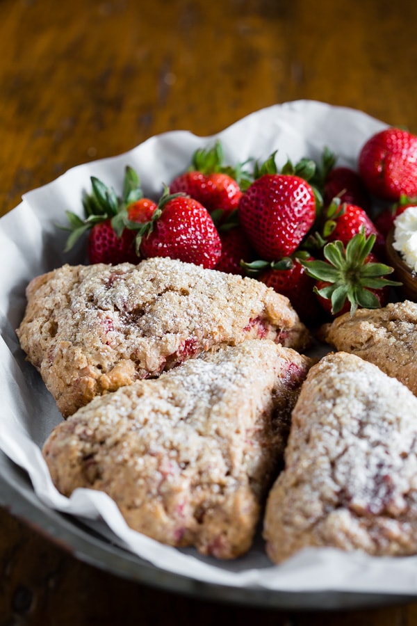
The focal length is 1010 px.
1. Length of the baked pastry seen at x=142, y=323 (longest side)?
Approx. 10.7 cm
2. Find the true width of the fresh strawberry seen at x=349, y=276.
Approx. 3.2 cm
3. How far is the baked pastry seen at x=142, y=323 from me, looking through this camera?
Approx. 39.2 cm
4. What's the camera depth reading for the fresh strawberry seen at x=349, y=276?
Approx. 42.5 cm
